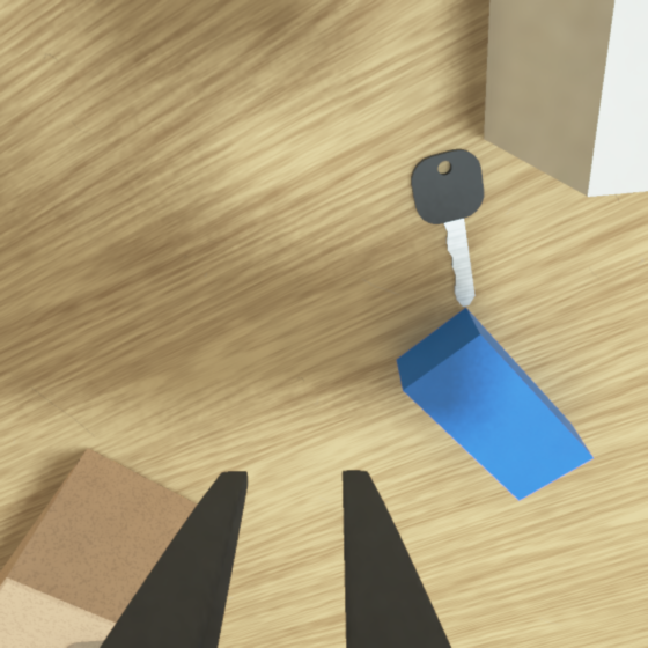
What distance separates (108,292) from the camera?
0.169 m

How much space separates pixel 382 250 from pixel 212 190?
0.056m

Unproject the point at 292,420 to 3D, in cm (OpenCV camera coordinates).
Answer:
(-1.2, 3.7, 19.3)

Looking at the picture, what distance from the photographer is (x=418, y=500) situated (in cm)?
21.2

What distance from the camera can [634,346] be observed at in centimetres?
17.6

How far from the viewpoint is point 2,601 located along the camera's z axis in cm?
15.5

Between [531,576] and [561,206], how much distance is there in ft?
0.570

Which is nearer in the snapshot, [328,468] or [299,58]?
[299,58]

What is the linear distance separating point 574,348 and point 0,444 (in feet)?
0.725

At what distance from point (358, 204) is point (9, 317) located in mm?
125

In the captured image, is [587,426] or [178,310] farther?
[587,426]

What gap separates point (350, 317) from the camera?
17.2 centimetres

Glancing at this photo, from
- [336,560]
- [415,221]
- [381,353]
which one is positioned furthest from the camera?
[336,560]

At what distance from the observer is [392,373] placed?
18.3cm

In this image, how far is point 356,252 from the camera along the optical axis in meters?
0.162

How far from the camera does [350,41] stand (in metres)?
0.134

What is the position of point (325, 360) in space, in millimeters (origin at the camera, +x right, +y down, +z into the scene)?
(1, 13, 181)
